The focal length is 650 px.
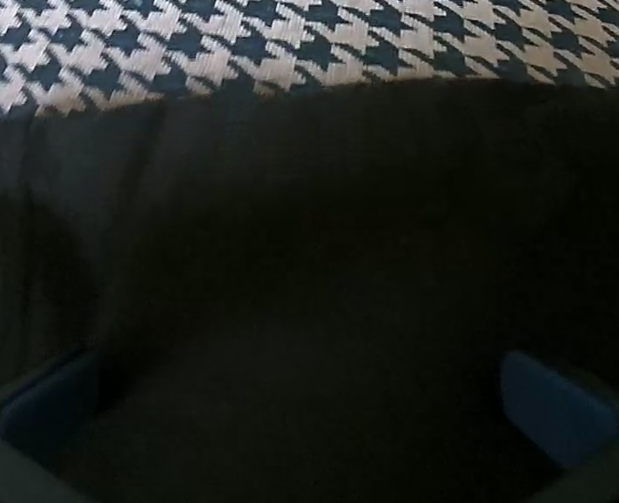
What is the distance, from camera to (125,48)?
0.711ft

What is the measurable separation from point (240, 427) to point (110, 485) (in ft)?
0.10

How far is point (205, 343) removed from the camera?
0.462 ft

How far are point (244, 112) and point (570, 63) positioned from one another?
4.99 inches

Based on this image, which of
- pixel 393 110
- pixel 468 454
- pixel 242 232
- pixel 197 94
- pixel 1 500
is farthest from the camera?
pixel 197 94

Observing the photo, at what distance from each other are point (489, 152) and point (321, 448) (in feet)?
0.28

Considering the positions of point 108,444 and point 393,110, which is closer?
point 108,444

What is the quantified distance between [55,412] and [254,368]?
44 mm

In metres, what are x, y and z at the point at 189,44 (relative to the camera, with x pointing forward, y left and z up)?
(0.219, 0.043, 0.073)

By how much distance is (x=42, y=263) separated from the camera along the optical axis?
14.9 centimetres

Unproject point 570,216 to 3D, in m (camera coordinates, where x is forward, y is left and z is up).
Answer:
(0.151, -0.064, 0.008)

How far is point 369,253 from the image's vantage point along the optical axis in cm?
14.7

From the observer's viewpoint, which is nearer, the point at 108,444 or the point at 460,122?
the point at 108,444

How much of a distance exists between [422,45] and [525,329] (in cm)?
12.3

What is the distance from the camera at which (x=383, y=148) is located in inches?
6.38

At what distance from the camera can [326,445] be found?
0.13 metres

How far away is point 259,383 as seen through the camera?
0.447ft

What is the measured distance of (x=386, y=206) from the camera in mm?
152

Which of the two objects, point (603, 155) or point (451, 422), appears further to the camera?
point (603, 155)

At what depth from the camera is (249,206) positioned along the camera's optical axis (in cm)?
15.2

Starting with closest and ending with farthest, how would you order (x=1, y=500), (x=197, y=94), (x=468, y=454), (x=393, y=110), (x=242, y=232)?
1. (x=1, y=500)
2. (x=468, y=454)
3. (x=242, y=232)
4. (x=393, y=110)
5. (x=197, y=94)

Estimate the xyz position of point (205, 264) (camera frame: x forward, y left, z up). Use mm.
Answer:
(147, 24, -3)

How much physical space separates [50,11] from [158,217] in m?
0.13
